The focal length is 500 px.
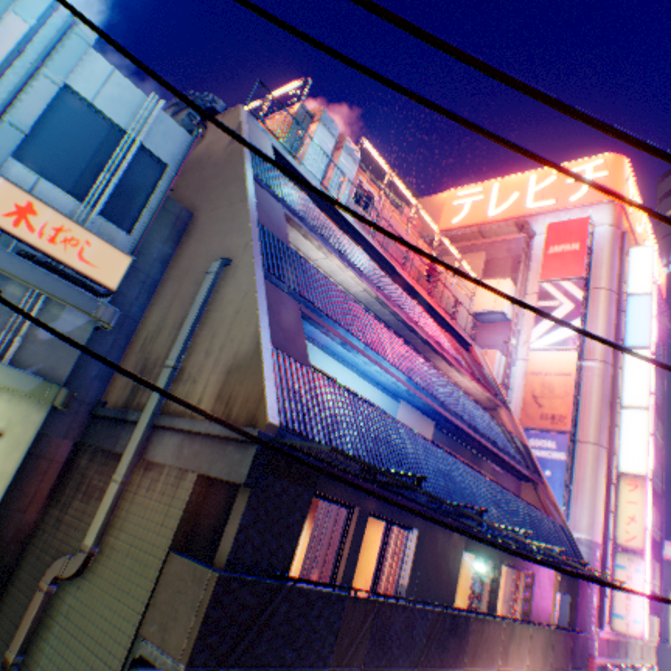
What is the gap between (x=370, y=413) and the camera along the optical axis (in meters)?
10.7

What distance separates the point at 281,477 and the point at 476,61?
686cm

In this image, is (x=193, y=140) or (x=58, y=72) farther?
(x=193, y=140)

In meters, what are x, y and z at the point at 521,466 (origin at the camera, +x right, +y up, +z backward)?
(7.49, -5.18, -19.81)

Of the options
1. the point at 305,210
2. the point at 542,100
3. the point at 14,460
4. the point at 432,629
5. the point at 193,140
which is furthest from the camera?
the point at 305,210

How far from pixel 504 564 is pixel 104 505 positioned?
1381 cm

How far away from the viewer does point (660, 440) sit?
3564cm

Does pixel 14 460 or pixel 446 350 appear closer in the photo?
pixel 14 460

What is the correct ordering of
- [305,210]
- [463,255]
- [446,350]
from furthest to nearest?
[463,255] → [446,350] → [305,210]

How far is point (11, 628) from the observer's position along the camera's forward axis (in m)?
9.20

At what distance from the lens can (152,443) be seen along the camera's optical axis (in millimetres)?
9061

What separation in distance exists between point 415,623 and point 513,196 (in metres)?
31.1

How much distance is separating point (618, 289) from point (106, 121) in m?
28.0

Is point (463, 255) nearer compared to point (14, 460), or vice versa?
point (14, 460)

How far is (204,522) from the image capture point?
26.9 feet

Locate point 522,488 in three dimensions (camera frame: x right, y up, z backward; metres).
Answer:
(8.36, -6.69, -21.97)

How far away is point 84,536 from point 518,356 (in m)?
25.2

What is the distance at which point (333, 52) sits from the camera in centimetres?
254

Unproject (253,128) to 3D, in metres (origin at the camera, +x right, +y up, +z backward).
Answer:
(-2.44, 6.37, -14.98)

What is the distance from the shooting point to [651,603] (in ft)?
106

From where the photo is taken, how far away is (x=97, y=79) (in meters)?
8.57

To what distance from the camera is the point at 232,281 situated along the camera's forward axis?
10.1 meters

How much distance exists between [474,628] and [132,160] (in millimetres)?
12570
